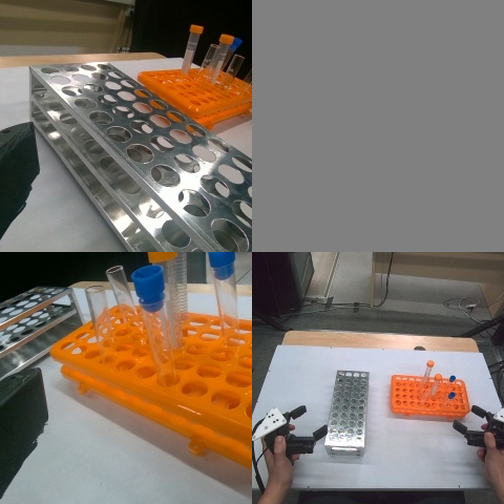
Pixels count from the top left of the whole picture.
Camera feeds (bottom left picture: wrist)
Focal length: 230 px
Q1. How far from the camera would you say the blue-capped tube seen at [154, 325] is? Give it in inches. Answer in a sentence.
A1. That's 5.7 in.

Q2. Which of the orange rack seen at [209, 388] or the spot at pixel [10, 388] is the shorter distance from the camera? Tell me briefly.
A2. Should be the spot at pixel [10, 388].

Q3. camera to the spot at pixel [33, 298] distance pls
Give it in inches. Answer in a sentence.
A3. It's 13.6 in away.

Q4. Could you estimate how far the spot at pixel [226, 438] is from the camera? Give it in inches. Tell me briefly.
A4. Depth: 5.9 in.

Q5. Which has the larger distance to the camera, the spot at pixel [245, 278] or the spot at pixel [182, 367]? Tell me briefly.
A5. Looks like the spot at pixel [245, 278].

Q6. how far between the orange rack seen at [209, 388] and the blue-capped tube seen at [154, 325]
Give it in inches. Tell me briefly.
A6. About 2.3 in.

